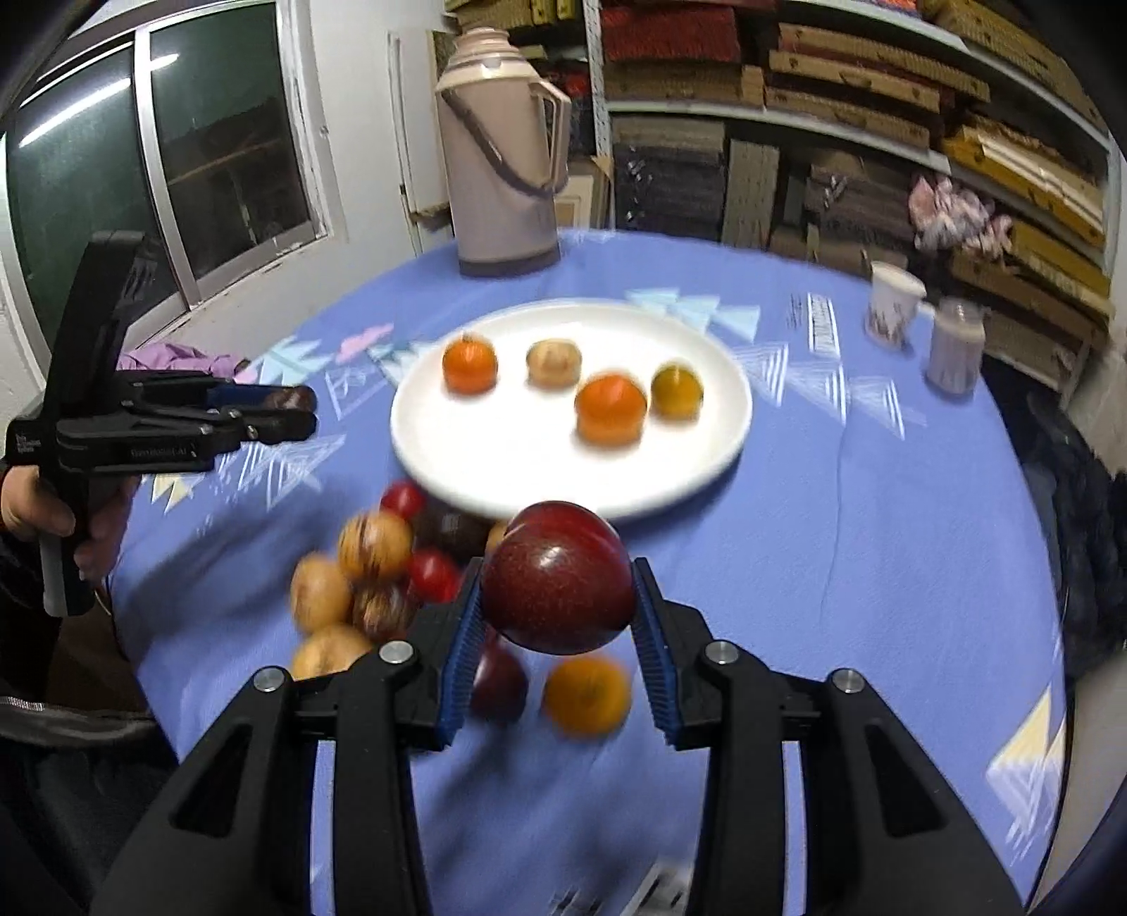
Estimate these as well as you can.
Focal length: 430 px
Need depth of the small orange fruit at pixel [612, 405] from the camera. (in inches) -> 10.4 inches, roughly.
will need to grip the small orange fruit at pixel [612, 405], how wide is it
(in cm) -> Something like 4.5 centimeters.
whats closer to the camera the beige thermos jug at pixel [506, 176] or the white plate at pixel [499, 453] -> It's the white plate.
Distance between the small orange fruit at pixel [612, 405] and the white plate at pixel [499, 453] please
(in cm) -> The distance is about 8.3 centimeters.
